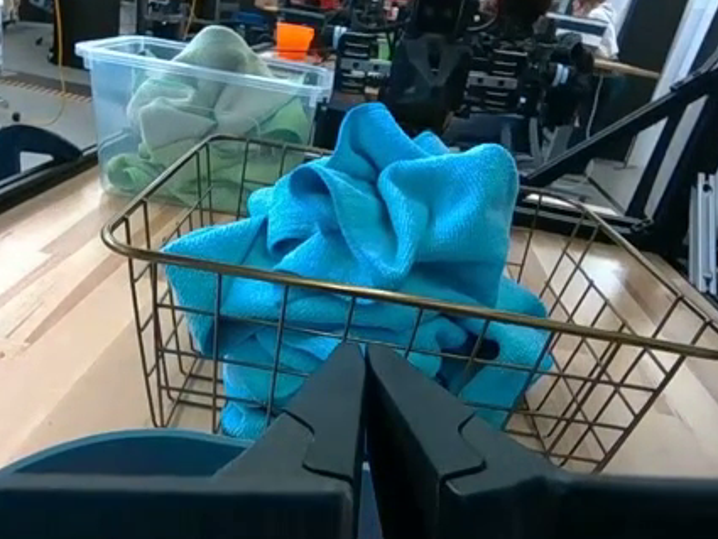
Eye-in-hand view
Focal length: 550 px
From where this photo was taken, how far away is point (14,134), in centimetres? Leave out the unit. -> 58.3
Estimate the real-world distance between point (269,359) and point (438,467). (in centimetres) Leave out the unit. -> 22.1
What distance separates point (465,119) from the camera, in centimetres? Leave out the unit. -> 56.2
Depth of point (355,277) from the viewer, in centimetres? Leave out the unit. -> 26.2
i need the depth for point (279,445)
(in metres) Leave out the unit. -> 0.065
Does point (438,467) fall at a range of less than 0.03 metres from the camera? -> no
